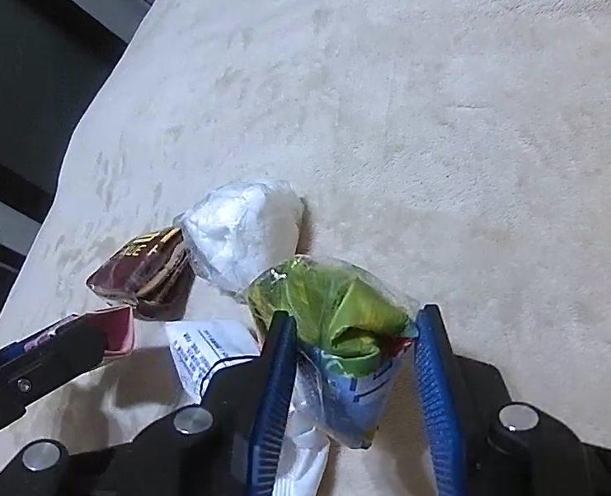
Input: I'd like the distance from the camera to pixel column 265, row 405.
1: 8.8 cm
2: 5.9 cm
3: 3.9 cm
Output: 1
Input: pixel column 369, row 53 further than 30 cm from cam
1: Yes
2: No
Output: 2
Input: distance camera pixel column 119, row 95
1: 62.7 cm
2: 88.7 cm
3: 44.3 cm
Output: 3
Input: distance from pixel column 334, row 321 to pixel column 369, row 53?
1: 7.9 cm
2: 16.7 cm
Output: 2
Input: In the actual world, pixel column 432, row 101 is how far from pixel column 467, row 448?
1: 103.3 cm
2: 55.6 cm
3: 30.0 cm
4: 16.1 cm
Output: 4
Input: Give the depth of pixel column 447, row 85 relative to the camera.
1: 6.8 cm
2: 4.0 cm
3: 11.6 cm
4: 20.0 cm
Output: 4
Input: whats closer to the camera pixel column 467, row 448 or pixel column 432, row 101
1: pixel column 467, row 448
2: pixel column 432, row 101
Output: 1
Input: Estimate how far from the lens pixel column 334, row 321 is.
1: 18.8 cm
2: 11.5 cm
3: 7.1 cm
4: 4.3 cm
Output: 2
